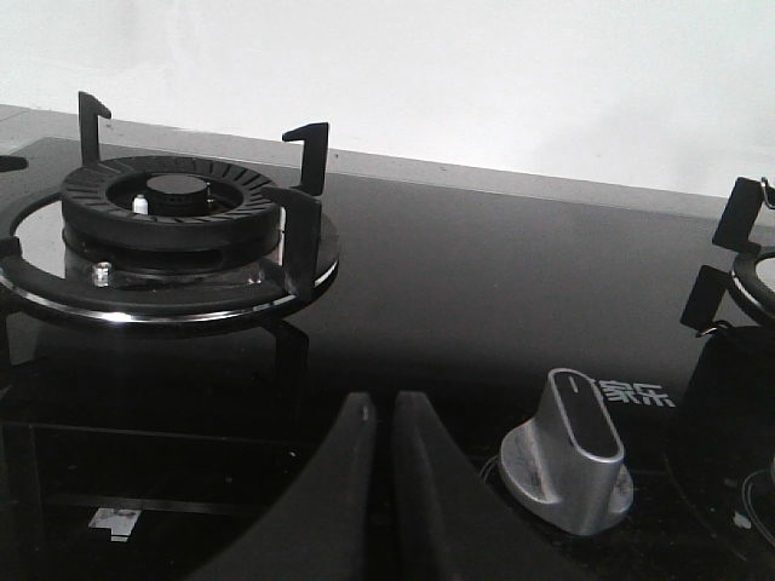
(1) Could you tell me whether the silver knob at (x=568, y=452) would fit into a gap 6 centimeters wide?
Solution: yes
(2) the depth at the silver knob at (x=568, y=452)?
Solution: 176 millimeters
